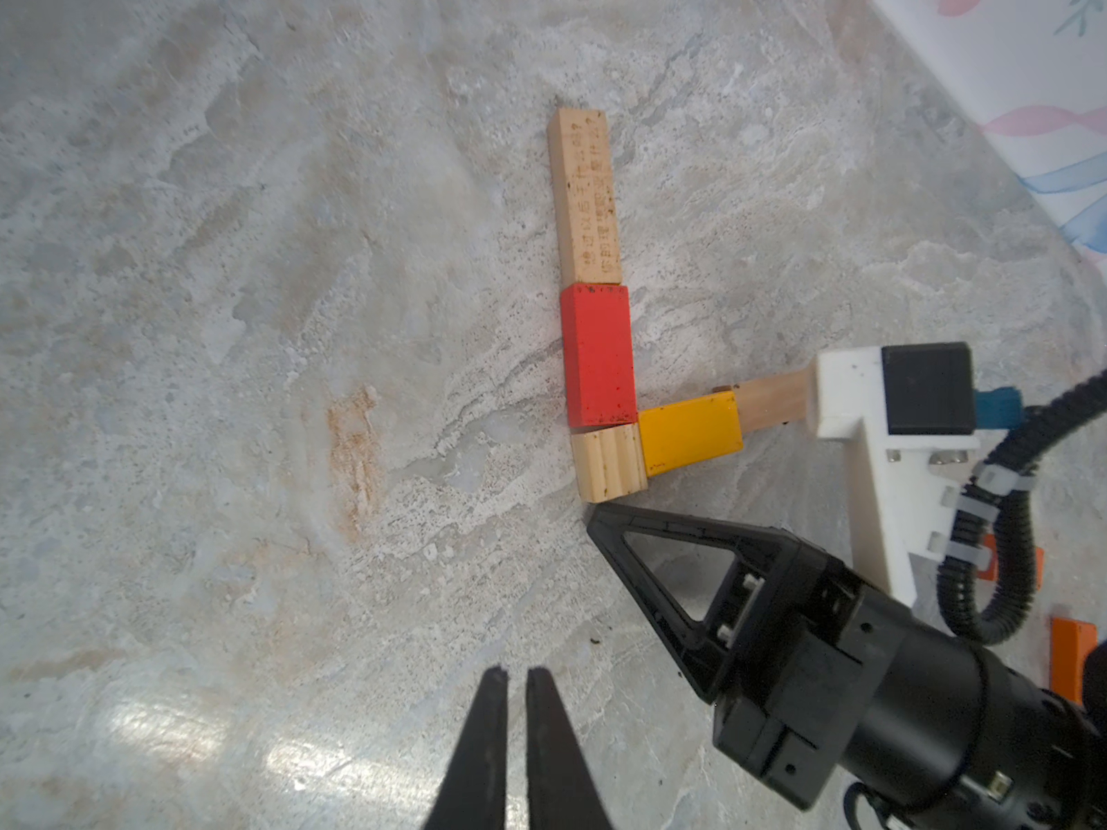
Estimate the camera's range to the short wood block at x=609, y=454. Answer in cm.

Somewhere near 20.9cm.

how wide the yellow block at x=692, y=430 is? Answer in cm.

About 2.8cm across.

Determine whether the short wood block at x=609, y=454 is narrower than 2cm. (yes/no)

no

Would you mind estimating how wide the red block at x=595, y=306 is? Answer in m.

0.032m

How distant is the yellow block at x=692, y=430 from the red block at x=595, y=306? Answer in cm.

Straight line: 7.5cm.

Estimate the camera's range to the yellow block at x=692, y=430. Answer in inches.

8.9in.

